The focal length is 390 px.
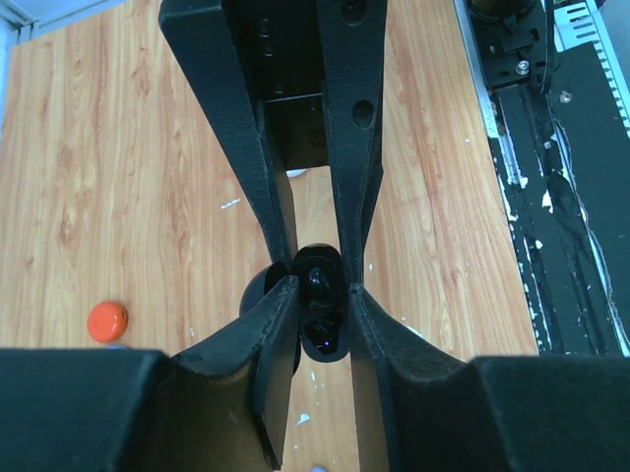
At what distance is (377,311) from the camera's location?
4.28 inches

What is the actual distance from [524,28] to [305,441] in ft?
1.558

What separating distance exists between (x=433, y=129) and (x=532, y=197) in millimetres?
121

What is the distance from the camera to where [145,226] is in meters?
0.493

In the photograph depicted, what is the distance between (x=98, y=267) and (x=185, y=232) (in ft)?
0.446

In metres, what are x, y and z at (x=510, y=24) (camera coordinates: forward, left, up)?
(0.394, -0.196, 0.224)

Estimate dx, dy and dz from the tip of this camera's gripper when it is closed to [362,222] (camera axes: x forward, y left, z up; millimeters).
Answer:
(8, -18, 25)

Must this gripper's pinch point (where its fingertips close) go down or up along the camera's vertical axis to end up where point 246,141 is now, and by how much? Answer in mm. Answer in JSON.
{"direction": "up", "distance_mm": 55}

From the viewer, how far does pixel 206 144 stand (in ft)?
1.619

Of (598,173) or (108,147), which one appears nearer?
(598,173)

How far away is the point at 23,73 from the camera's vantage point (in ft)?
2.091

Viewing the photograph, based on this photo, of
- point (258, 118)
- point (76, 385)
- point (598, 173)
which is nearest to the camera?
point (76, 385)

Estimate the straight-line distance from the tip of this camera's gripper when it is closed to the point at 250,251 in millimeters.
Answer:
303

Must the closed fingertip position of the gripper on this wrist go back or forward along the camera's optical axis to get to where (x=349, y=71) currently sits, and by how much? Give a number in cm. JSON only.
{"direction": "back", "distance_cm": 2.2}

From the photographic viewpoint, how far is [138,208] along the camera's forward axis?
0.502 metres

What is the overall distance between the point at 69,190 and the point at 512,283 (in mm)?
583

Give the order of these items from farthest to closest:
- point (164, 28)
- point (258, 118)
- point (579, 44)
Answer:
point (579, 44), point (258, 118), point (164, 28)

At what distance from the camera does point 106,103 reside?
1.848 ft

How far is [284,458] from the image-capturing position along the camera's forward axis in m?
0.380

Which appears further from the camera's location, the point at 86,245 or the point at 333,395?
the point at 86,245

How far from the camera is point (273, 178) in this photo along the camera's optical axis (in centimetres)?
14.8

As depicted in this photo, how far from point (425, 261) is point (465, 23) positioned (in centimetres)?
27.5

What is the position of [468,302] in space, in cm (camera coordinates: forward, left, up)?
(36.3, -13.9, -6.0)

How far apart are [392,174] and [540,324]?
20.3cm

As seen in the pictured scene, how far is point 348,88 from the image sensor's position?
0.131 meters

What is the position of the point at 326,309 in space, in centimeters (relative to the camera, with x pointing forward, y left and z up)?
(15.0, -0.2, -2.7)

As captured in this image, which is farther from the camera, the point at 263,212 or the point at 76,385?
the point at 263,212
